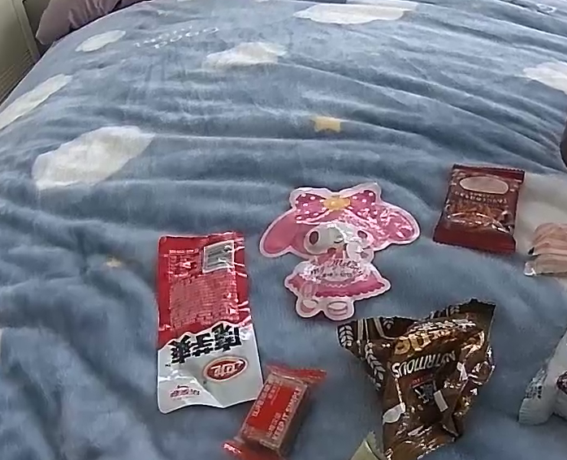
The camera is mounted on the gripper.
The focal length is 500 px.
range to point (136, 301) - 33.1 cm.
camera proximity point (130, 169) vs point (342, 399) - Point (342, 399).
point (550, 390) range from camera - 21.8 cm.
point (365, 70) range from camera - 54.0 cm.
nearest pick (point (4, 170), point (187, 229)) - Point (187, 229).
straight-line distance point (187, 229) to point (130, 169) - 13.0 cm.
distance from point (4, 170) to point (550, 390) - 61.8 cm.
